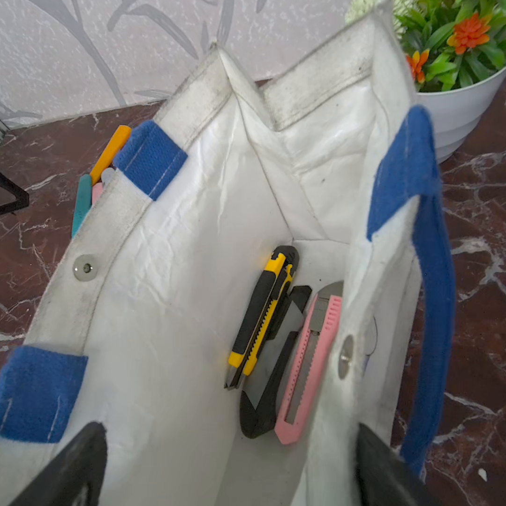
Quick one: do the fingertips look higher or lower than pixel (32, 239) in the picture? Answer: The fingertips are lower in the picture.
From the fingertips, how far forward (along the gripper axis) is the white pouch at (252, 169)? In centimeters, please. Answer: Along the tool axis, the white pouch at (252, 169) sits beyond the tool tip by 20.5 cm.
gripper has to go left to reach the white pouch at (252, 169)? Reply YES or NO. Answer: NO
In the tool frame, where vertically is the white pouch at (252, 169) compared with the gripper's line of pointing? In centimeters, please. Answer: The up/down offset of the white pouch at (252, 169) from the tool axis, in the gripper's frame, is 2.9 cm up.
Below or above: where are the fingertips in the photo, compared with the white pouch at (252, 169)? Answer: In the photo, the fingertips are below the white pouch at (252, 169).
